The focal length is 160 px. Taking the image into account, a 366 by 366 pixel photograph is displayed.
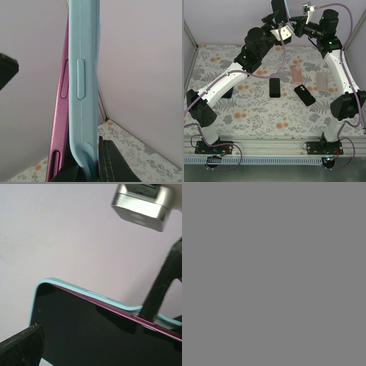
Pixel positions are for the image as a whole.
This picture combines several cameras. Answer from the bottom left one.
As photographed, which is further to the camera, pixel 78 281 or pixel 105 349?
pixel 78 281

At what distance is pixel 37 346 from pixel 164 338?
7.9 cm

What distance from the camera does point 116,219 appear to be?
449 millimetres

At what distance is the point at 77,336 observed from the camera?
138 millimetres

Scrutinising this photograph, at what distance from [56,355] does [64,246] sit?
31.2 cm

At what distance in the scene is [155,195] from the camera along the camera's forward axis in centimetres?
10.4

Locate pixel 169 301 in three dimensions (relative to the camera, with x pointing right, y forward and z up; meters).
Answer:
(0.227, 0.446, -0.077)

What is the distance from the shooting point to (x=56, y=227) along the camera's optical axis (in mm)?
428

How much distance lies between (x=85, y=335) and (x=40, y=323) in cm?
4.5

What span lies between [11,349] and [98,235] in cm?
39.2

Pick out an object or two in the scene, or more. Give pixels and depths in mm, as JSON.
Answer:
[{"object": "black screen", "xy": [108, 335], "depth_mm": 124}]

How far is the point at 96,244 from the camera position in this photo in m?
0.436

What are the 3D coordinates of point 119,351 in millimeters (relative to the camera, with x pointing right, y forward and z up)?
(22, 122, -57)

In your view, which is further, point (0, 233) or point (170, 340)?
point (0, 233)

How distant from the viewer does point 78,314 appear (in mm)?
135

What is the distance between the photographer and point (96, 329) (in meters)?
0.128

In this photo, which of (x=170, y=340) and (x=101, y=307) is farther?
(x=101, y=307)

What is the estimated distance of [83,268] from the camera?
426mm
